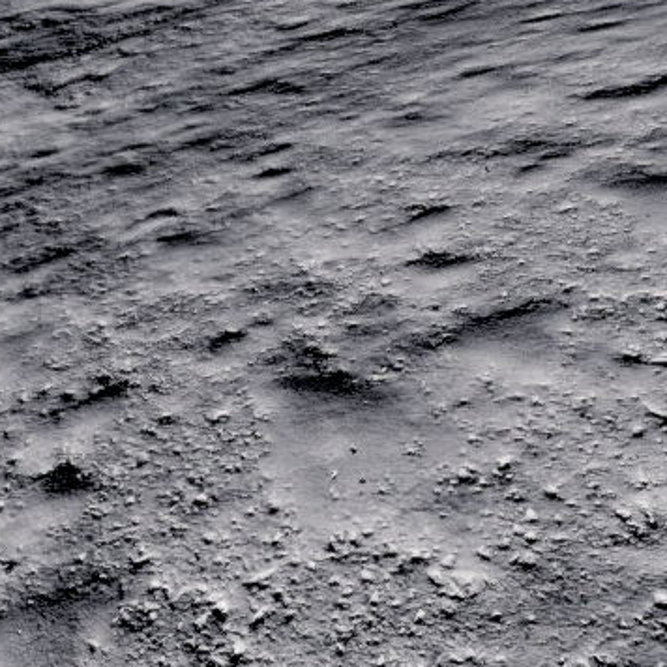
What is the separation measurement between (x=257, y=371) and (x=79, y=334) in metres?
2.73

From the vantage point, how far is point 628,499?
3.92 meters

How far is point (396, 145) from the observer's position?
887 centimetres

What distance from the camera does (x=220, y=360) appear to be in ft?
19.5

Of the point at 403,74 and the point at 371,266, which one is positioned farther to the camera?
the point at 403,74

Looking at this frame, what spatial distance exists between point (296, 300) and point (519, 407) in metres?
2.64

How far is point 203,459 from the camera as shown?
4986 millimetres

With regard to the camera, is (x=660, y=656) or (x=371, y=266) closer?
(x=660, y=656)

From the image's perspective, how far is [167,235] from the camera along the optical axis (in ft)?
28.1

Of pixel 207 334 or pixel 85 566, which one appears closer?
pixel 85 566

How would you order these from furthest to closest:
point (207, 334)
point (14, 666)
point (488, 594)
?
1. point (207, 334)
2. point (14, 666)
3. point (488, 594)

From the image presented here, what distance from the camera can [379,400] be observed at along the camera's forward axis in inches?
197

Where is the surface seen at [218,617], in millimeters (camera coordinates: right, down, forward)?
(-746, 1749, 3951)

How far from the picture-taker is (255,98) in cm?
1276

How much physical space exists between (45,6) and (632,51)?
33.4m

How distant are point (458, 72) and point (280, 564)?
946 centimetres

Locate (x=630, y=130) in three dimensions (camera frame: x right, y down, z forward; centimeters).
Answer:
(356, -250, 738)

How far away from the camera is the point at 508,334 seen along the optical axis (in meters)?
5.22

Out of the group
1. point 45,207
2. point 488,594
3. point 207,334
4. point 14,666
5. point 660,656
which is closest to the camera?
point 660,656

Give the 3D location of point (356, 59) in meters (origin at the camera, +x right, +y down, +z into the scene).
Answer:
(0.51, -6.25, 13.04)

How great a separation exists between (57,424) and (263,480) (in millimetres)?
2467

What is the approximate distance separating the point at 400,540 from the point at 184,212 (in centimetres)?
652

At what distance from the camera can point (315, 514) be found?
14.3ft
